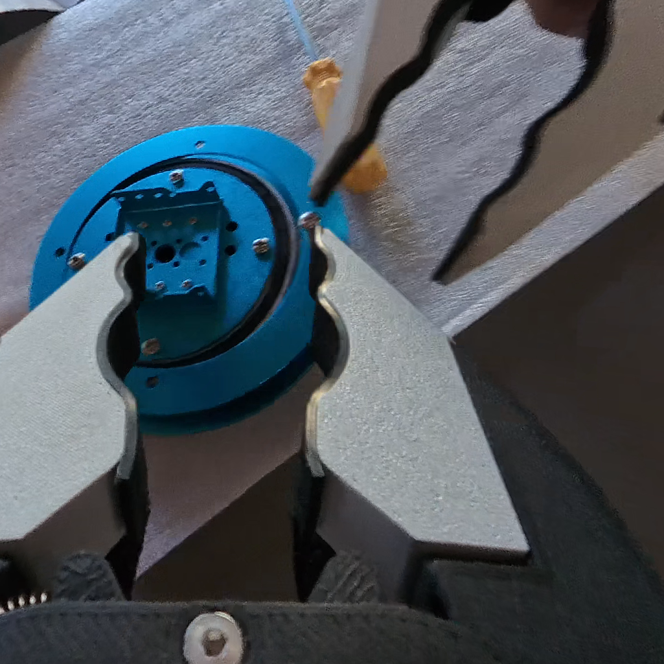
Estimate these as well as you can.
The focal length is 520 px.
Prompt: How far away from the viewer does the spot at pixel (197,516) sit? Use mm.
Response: 170 millimetres.

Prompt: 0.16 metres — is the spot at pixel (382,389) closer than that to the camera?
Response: Yes.

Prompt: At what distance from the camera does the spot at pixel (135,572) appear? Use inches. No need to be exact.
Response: 6 inches.

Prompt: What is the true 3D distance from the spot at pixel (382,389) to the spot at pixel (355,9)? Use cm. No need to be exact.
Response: 24 centimetres.

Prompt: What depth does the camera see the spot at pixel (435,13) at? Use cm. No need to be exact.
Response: 14 centimetres.

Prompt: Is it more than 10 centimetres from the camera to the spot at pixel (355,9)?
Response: Yes.

